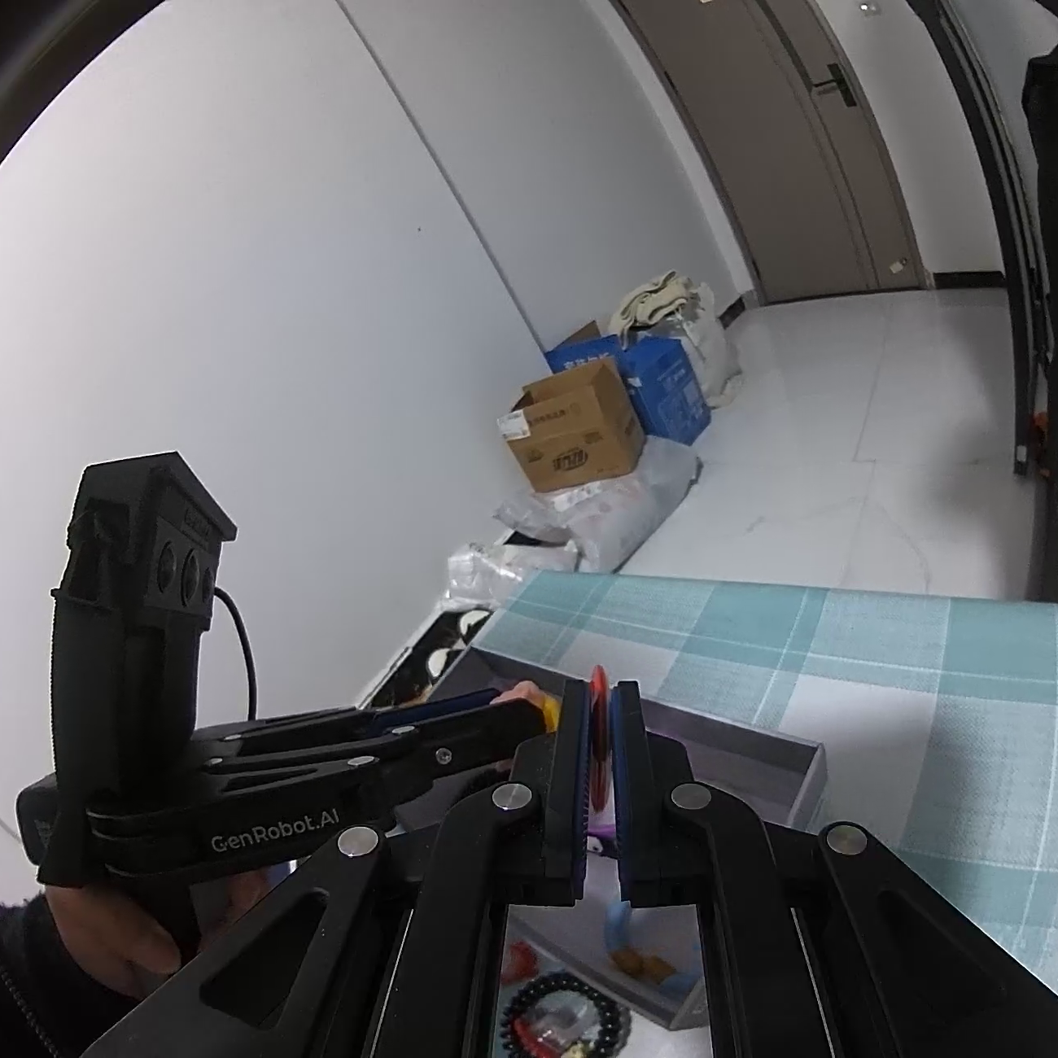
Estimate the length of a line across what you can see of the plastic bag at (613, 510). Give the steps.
True size ≈ 39.1 cm
Opposite edges: (545, 541), (697, 474)
Size in the image = √((697 − 545)² + (541 − 474)²) = 166 px
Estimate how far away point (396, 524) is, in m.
1.012
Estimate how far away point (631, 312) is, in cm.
126.7
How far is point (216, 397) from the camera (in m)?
0.680
